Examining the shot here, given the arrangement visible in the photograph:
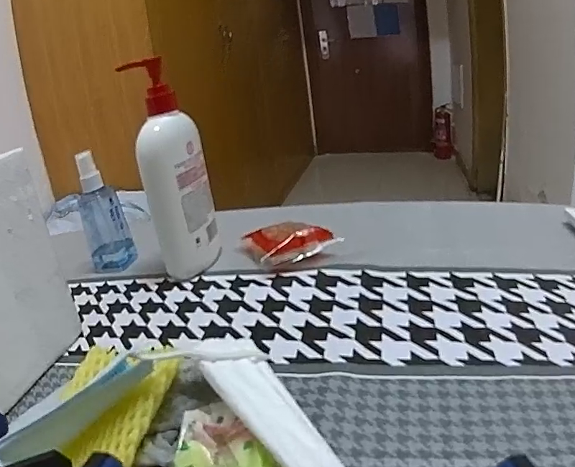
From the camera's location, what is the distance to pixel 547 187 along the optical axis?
4.328 feet

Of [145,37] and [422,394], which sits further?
[145,37]

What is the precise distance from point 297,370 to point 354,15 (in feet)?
12.202

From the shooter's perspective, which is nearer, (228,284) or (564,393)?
(564,393)

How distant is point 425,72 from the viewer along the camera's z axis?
3439 millimetres

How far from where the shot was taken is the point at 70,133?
1.502 m

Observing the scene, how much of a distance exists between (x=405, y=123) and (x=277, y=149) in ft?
4.772

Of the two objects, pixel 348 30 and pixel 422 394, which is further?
pixel 348 30

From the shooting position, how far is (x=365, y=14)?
3351 millimetres

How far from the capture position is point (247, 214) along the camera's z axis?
1.712 feet

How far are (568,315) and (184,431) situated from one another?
0.869ft

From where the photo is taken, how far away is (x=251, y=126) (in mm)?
2304

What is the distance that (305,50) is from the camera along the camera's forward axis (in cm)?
358.2

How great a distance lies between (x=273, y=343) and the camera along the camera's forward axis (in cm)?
28.5

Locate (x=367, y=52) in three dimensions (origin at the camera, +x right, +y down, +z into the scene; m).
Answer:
(0.643, -1.566, 3.480)

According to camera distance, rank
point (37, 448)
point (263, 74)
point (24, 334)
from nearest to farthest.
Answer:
point (37, 448), point (24, 334), point (263, 74)

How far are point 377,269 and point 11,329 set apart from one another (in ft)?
0.941

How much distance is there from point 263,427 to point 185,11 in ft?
5.627

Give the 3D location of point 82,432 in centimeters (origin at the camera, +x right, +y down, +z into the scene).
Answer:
(-10.5, 9.3, 18.6)

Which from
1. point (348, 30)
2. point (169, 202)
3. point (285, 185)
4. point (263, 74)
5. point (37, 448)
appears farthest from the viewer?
point (348, 30)

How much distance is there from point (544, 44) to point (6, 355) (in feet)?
5.241

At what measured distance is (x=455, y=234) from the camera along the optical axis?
401mm

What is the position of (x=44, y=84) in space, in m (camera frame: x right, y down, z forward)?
(-0.911, -0.615, 1.432)
